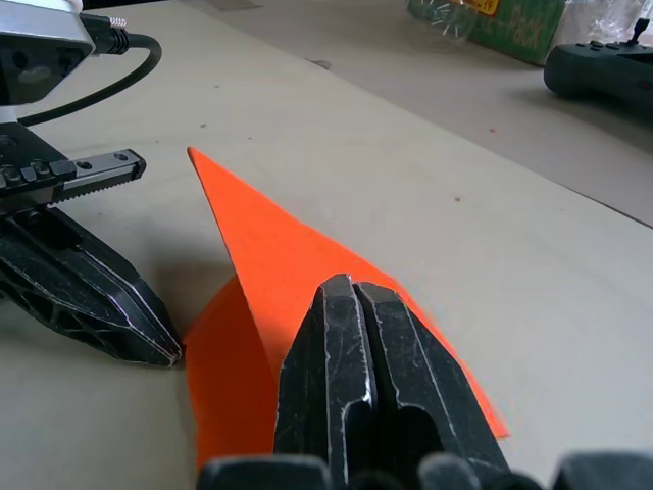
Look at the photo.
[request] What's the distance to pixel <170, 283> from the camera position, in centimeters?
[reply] 16.9 centimeters
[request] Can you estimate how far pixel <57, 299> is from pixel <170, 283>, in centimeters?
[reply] 4.8 centimeters
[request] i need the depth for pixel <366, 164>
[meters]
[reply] 0.240 meters
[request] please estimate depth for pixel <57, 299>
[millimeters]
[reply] 125 millimeters
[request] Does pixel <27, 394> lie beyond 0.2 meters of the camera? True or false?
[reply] false
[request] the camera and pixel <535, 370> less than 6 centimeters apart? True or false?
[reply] false
